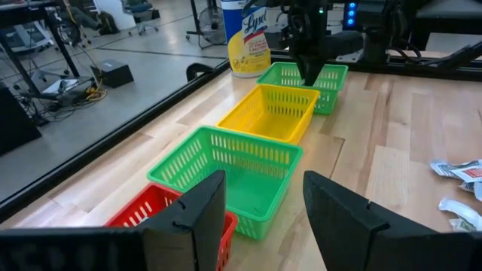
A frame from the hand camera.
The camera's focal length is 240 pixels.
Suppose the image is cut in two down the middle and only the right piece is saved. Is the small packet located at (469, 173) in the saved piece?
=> yes
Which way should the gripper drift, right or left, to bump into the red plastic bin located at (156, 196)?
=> left
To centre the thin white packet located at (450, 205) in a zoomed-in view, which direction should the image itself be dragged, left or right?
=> left
